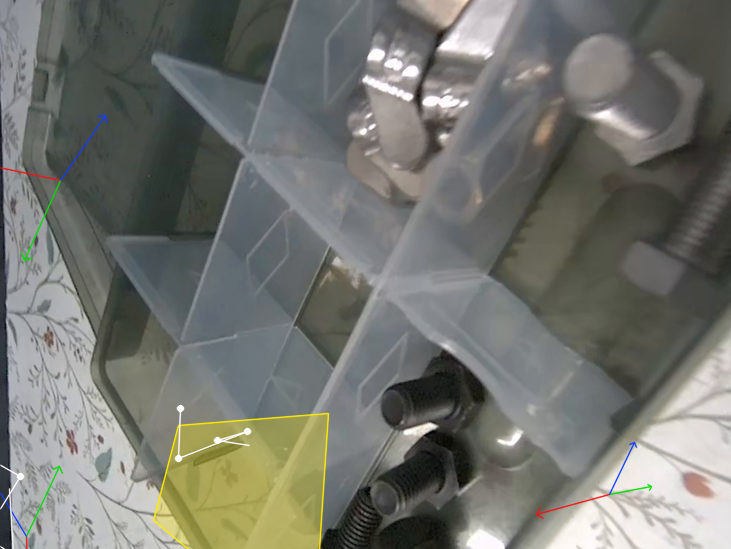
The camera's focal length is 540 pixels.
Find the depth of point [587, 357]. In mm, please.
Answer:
159
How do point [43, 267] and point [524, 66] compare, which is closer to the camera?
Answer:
point [524, 66]
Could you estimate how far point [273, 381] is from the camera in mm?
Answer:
205
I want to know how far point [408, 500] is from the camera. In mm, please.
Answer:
169
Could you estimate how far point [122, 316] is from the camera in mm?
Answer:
263
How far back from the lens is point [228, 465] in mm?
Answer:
258
